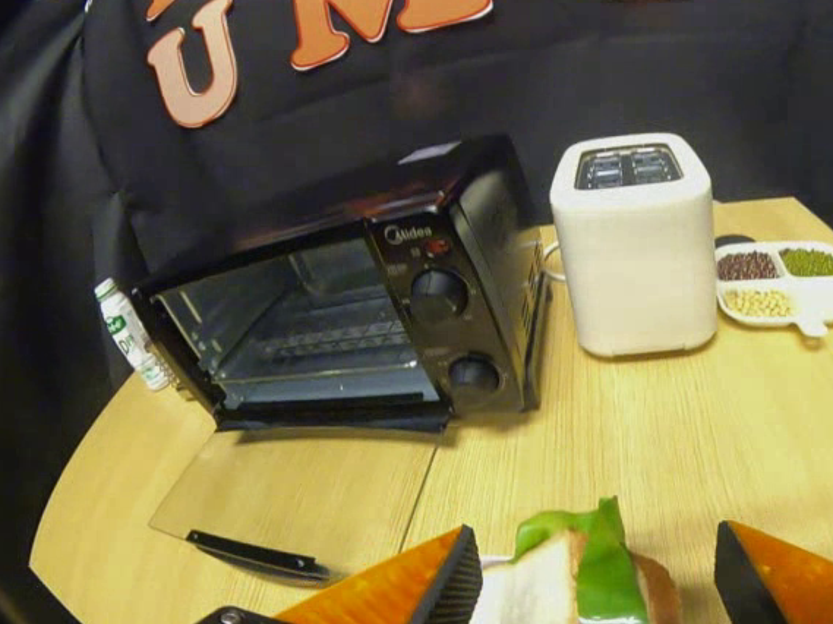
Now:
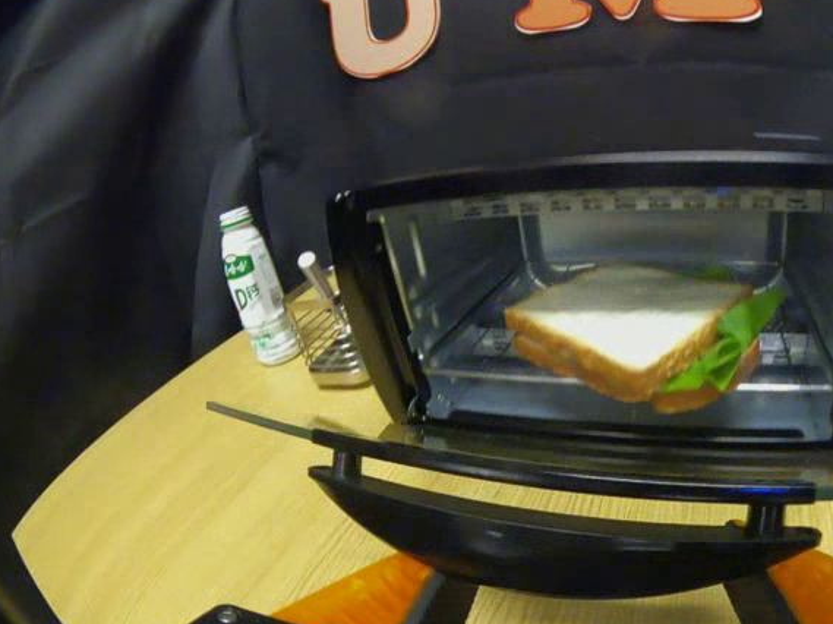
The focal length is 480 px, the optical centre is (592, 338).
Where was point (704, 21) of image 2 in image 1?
[442, 26]
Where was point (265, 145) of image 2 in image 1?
[130, 198]
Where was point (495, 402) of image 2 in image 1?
[274, 392]
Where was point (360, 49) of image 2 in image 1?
[184, 102]
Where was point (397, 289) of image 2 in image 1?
[183, 336]
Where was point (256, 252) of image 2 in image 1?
[125, 311]
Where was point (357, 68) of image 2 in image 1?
[185, 119]
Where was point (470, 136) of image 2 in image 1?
[279, 164]
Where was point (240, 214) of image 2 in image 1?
[108, 285]
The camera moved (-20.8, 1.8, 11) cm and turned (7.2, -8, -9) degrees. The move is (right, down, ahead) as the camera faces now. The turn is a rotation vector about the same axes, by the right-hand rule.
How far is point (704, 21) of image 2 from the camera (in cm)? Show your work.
Match in image 1: (442, 26)
Lens distortion: too large to triangulate
Depth ≈ 48.5 cm
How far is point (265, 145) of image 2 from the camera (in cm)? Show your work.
Match in image 1: (130, 198)
Lens distortion: too large to triangulate
Depth ≈ 73.4 cm
